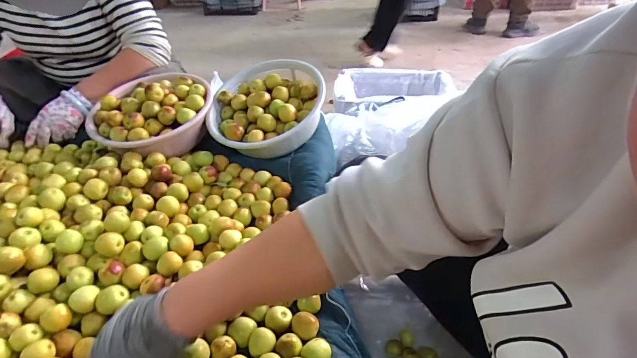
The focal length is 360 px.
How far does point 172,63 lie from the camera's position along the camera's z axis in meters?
1.153

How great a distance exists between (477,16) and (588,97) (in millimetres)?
2539

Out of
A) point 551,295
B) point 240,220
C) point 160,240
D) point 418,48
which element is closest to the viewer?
point 551,295

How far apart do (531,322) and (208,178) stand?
1.861ft

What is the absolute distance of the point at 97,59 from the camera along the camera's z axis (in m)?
0.998

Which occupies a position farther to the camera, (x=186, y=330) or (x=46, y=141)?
(x=46, y=141)

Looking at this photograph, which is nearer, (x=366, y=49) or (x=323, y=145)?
(x=323, y=145)

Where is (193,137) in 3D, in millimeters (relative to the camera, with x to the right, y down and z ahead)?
(-252, -82, 729)

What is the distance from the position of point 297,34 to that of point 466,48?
115.3 centimetres

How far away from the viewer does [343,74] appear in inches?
57.34

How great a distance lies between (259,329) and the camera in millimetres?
456

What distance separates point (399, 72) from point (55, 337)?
1349 millimetres

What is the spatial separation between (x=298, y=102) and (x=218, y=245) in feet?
1.110

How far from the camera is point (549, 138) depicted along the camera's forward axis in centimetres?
20.2

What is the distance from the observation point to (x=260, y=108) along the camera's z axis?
0.727m

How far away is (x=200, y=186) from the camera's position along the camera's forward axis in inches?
26.44

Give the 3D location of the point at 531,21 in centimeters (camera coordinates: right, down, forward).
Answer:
(140.3, -103.6, 238.6)

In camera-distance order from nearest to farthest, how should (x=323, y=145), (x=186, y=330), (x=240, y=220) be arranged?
(x=186, y=330)
(x=240, y=220)
(x=323, y=145)

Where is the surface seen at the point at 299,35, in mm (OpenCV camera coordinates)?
(-132, -1024, 2590)

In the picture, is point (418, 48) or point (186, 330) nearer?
point (186, 330)

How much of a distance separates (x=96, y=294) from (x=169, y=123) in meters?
0.356

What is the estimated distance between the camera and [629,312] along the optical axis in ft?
0.600

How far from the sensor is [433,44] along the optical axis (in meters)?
2.365
